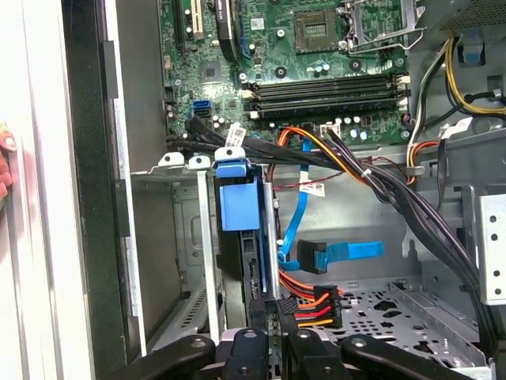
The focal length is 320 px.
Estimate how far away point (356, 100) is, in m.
0.298
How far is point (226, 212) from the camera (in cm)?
17.9
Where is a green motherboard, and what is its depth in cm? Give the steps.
Pixel: (300, 47)
Opposite edges: (164, 72), (406, 72)
Span in pixels = 406 - 164 = 242 px
True span ≈ 24.2 cm
Depth = focal length · true span / span in pixels = 320 · 24.2 / 242 = 32.0 cm
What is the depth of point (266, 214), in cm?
19.0
